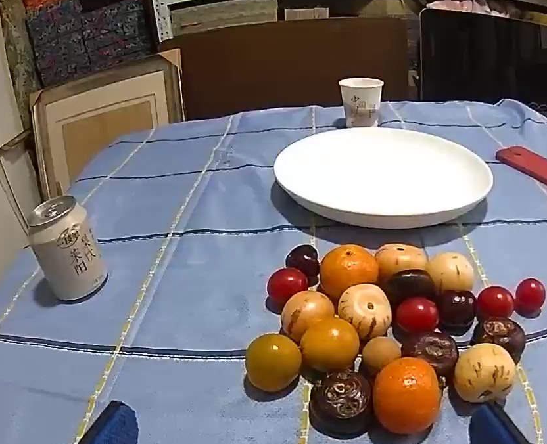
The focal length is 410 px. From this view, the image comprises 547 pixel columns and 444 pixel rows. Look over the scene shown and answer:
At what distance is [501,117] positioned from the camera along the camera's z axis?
697mm

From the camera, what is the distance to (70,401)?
0.850ft

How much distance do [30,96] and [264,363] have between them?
166.3 cm

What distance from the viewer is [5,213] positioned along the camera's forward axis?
1.344m

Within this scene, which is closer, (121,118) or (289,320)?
(289,320)

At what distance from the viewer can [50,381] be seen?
10.87 inches

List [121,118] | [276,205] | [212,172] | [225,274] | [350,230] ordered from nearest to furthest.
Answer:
1. [225,274]
2. [350,230]
3. [276,205]
4. [212,172]
5. [121,118]

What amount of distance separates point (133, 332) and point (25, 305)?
0.149 meters

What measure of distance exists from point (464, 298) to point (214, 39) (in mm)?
1362

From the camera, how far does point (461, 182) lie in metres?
0.454

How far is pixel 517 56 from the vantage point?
3.992 ft

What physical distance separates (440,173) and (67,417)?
48.6cm

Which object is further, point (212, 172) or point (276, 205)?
point (212, 172)

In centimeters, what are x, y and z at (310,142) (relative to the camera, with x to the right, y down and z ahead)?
(4.9, -10.8, 54.2)

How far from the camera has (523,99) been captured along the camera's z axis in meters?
1.285

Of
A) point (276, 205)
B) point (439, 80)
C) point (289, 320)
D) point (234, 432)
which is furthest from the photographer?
point (439, 80)

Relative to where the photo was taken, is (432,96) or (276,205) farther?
(432,96)

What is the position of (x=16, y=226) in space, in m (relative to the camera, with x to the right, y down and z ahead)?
(-1.039, -0.028, 1.405)

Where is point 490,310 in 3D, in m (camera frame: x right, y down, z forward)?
(0.165, 0.062, 0.270)

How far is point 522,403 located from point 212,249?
313 millimetres

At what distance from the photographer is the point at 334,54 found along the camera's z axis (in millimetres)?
1370

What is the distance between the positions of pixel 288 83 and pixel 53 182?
3.279 feet

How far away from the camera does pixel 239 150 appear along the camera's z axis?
0.635 metres
